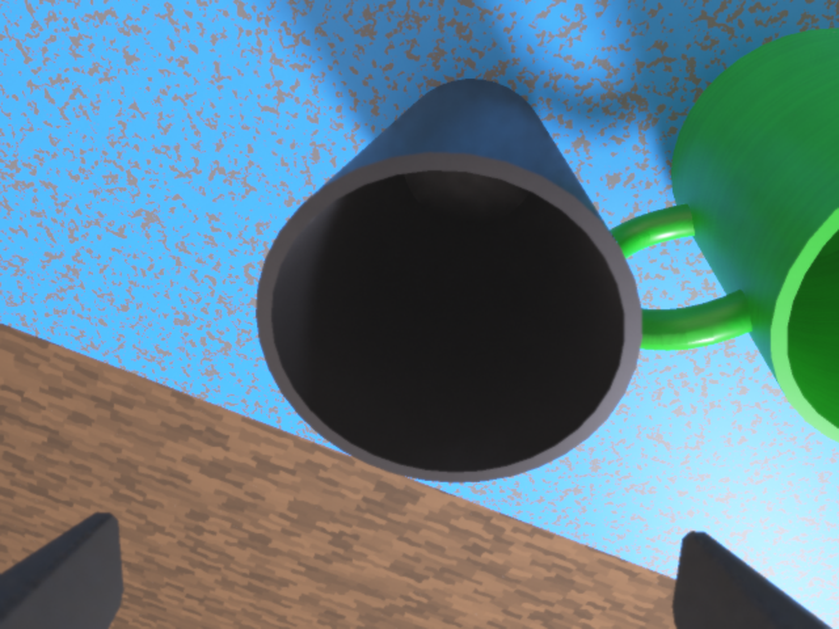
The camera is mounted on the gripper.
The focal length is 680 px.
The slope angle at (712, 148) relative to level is 90°.
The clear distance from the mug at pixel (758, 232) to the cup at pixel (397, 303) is 0.6 cm.
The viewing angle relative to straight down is 31°.
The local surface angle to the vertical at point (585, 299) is 6°.
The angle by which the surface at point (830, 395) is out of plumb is 0°.
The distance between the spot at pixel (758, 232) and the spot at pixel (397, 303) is 9.0 cm.
